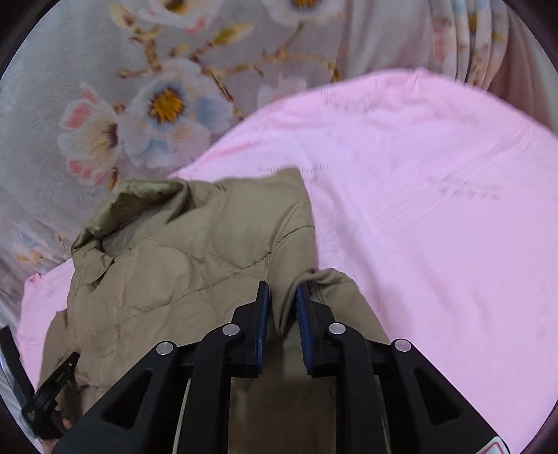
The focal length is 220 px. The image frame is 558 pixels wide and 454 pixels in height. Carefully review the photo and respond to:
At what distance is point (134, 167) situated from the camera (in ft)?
1.14

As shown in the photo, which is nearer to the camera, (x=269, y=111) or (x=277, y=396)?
(x=277, y=396)

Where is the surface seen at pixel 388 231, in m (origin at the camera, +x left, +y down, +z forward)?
(-0.087, -0.003, 0.160)

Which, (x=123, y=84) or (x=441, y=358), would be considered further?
(x=123, y=84)

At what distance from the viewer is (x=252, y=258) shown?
160 mm

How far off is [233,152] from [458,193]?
335 mm

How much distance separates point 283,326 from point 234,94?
37.5cm

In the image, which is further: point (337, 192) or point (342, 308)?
point (337, 192)

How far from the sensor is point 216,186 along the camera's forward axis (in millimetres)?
244

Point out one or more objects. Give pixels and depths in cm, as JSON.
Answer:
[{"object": "pink sheet", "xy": [418, 174], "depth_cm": 19.0}]

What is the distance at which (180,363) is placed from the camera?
0.06 m

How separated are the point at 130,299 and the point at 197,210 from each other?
0.11m

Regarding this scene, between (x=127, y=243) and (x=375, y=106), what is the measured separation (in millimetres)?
448

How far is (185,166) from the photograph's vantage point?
39.3 cm

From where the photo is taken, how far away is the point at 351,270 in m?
0.15

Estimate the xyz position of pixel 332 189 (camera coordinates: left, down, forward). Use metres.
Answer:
(-0.053, -0.046, 0.213)

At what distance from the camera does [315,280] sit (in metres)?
0.12

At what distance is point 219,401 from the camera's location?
0.148ft
